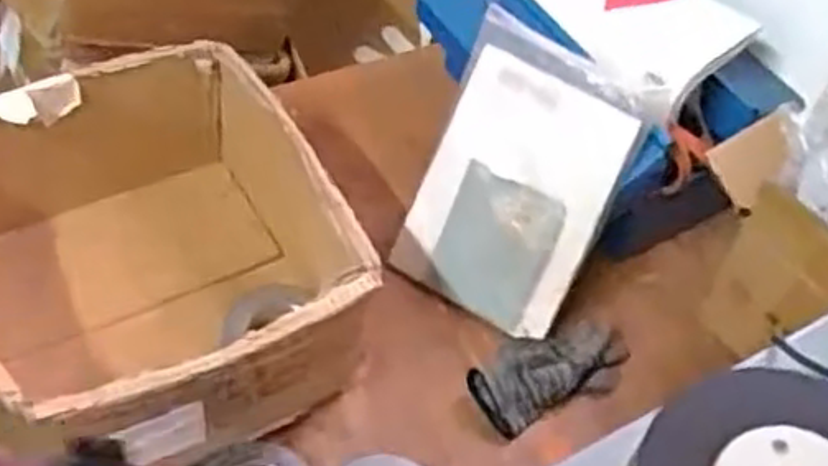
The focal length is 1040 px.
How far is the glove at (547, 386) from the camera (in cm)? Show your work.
Edge pixels: (477, 406), (619, 333)
Real size ≈ 15.0 cm
Apparent size = √((619 − 477)² + (406 − 333)²) = 160 px
Depth = focal length × real size / apparent size = 1040 × 15.0 / 160 = 97.5 cm
